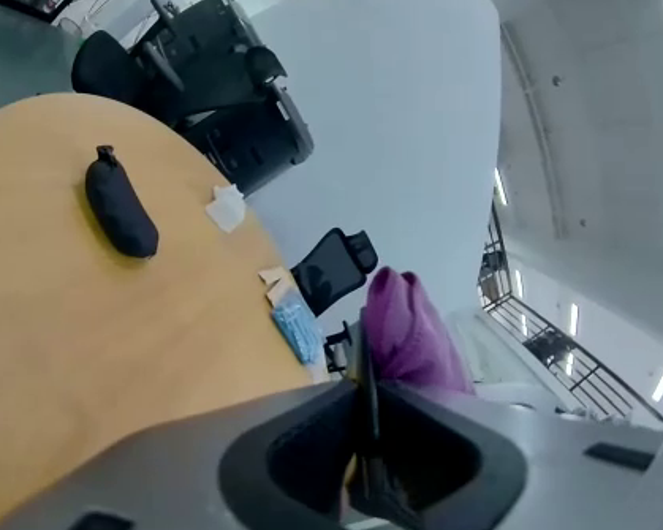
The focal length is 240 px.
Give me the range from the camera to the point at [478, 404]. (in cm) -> 6.7 cm from the camera.
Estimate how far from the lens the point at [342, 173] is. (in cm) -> Close to 208.2 cm.
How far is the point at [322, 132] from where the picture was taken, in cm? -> Roughly 194.2 cm from the viewpoint.
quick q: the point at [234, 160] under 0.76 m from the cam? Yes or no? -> no
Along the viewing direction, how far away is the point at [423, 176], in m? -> Roughly 2.116 m.
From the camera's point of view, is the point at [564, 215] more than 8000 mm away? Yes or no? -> no
